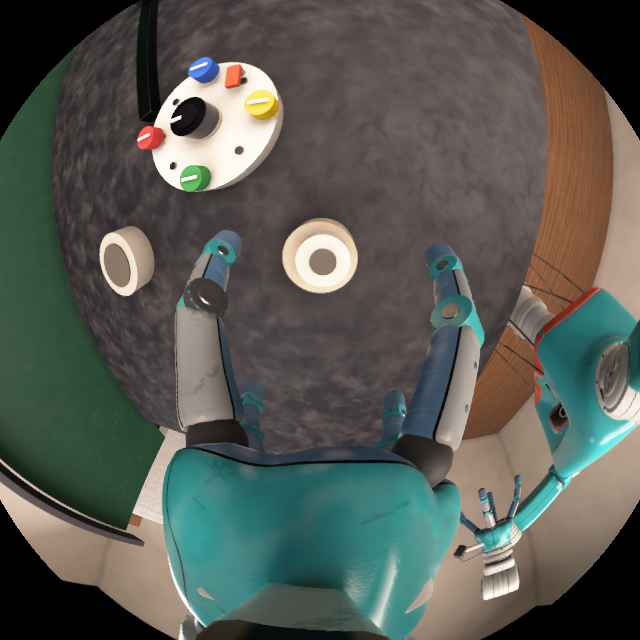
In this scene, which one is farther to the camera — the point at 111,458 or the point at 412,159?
the point at 111,458

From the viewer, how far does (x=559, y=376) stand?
21.6cm

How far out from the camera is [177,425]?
0.70 m

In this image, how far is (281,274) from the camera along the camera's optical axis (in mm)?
336

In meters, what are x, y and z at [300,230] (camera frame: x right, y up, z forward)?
(-0.024, 0.109, 0.255)

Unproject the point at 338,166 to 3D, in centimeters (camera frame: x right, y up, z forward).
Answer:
(2.5, 20.4, 24.4)

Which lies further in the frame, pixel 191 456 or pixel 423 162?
pixel 423 162

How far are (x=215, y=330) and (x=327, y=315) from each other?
317 millimetres

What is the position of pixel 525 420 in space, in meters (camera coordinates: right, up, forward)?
(2.393, -1.170, 1.585)

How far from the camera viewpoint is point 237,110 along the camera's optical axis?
0.18 metres

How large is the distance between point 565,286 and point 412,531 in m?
2.11

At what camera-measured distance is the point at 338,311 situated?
0.36 m

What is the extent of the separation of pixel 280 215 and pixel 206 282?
26.2cm

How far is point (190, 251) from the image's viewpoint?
1.051 feet

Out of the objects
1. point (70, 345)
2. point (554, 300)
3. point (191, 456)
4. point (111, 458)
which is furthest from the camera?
point (554, 300)

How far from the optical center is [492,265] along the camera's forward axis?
0.954 ft

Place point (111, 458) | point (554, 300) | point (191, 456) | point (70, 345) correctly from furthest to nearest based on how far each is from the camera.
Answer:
point (554, 300) → point (111, 458) → point (70, 345) → point (191, 456)

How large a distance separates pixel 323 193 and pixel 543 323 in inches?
25.45

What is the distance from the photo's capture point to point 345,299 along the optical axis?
0.35 meters

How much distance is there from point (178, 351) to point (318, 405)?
499mm

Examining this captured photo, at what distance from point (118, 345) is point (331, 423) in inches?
26.97

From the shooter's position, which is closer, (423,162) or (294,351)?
(423,162)

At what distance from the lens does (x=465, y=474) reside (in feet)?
5.43
